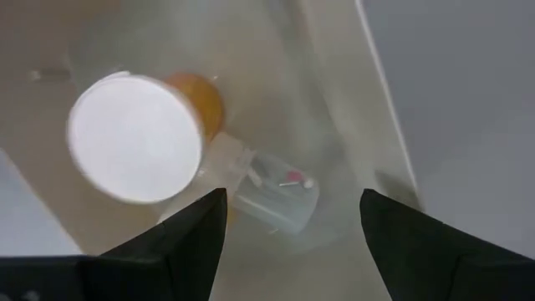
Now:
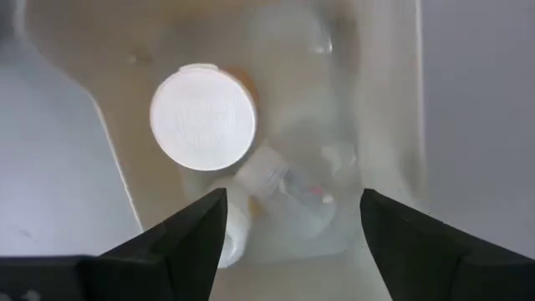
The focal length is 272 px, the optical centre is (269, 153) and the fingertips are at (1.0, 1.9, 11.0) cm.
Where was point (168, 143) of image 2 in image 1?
[96, 169]
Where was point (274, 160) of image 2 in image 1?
[234, 149]
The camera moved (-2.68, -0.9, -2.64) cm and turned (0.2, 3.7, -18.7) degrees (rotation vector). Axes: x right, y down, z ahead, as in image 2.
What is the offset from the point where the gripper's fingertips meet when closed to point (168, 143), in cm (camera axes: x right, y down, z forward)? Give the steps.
Match in image 1: (96, 169)
Lens distortion: small
With the camera's turn undone = (96, 169) rotated by (-0.2, -3.7, 18.7) degrees = (75, 109)
Disparity in x = 75 - 168 = -93 px
Pixels from centre = 75 - 269 = -194 px
Depth = (focal length * move right - pixels from centre * move ahead) / disparity = (272 * (-2.68) - (-194) * (-2.64)) / (-93) = (-728.96 - 512.16) / (-93) = -1241.12 / (-93) = 13.3 cm
Right of the camera = (x - centre x) * depth / focal length = (168 - 269) * 13.3 / 272 = -4.9 cm
Down from the camera = (y - centre y) * depth / focal length = (143 - 153) * 13.3 / 272 = -0.5 cm
From the fingertips = (right, down, depth) - fingertips = (-4.9, -0.5, 13.3) - (1.0, 1.9, 11.0) = (-5.9, -2.4, 2.3) cm
Is that point where the fingertips would close? no
